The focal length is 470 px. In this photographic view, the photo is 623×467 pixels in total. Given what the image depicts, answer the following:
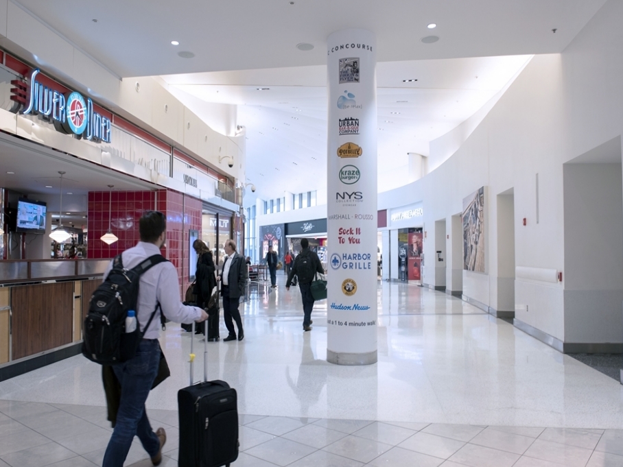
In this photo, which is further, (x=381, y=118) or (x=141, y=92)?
(x=381, y=118)

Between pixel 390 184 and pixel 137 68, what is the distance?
2058 cm

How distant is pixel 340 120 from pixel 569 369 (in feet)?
13.7

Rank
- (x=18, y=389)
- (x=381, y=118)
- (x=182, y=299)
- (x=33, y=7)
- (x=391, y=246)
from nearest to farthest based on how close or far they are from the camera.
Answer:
(x=18, y=389)
(x=33, y=7)
(x=182, y=299)
(x=381, y=118)
(x=391, y=246)

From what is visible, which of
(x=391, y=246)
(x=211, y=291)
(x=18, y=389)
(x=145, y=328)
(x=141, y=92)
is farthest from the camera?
(x=391, y=246)

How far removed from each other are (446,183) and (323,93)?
5190mm

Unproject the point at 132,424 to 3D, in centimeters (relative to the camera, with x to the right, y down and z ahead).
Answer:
(-101, 108, 268)

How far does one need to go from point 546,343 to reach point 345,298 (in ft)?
11.7

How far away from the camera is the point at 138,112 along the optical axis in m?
8.79

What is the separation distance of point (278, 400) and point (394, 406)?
1082 mm

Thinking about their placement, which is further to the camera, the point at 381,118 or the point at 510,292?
the point at 381,118

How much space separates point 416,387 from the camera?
4.92 m

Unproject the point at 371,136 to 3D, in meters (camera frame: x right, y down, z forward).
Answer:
(0.78, -1.25, 6.12)

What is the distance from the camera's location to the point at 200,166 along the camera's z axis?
1302cm

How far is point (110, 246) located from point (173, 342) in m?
3.80

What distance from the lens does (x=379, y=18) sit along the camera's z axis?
5974mm

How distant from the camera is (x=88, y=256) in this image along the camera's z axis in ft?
33.2

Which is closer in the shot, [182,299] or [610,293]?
[610,293]

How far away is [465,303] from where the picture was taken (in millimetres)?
12826

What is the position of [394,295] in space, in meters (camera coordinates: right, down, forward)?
(2.67, 1.99, 15.25)

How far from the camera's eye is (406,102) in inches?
539

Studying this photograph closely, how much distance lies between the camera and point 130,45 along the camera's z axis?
6.87 meters

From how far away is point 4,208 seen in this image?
33.8ft
